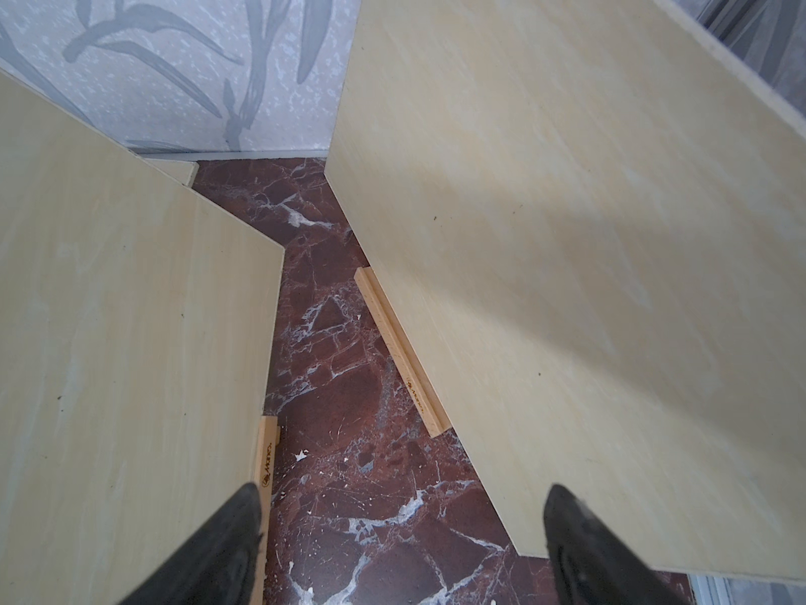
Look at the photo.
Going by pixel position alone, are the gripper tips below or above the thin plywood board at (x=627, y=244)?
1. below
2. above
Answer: 1
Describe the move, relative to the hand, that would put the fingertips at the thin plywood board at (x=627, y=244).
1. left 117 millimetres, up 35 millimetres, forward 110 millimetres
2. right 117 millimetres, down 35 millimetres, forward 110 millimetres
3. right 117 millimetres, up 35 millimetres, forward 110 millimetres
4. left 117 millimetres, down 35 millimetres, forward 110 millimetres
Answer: 3
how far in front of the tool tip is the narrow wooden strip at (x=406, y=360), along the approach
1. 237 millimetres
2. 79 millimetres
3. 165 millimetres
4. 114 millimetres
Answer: 1
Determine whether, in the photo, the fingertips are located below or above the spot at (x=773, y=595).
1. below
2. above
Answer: 2
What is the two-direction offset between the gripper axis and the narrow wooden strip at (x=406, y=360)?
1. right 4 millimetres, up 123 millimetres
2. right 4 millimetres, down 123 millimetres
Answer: 2
